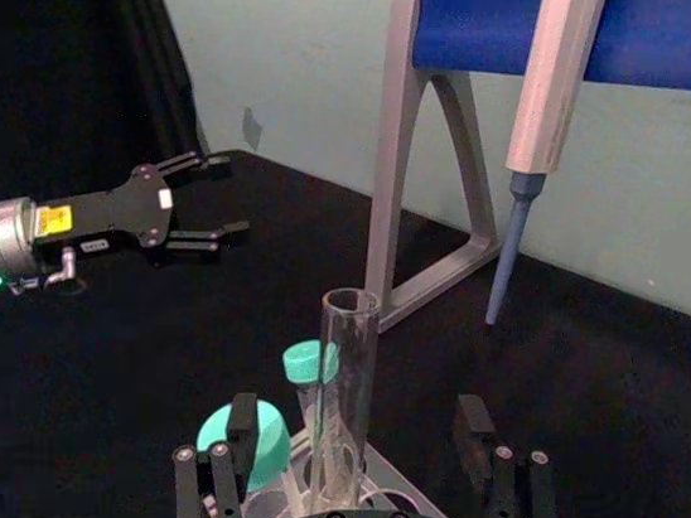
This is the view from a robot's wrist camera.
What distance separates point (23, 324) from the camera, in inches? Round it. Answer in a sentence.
From where the picture was taken, point (23, 324) is about 19 inches away.
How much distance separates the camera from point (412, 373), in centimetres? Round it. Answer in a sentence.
Along the camera's viewing axis, point (412, 373) is 37 centimetres out.
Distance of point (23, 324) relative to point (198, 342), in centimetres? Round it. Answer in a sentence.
Point (198, 342) and point (23, 324) are 20 centimetres apart.
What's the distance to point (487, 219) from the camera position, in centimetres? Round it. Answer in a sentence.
Seen from the camera, point (487, 219) lies at a depth of 46 centimetres.
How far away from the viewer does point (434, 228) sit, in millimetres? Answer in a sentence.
In this image, the depth of point (434, 228) is roughly 554 millimetres.
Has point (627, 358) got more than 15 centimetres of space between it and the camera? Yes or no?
Yes
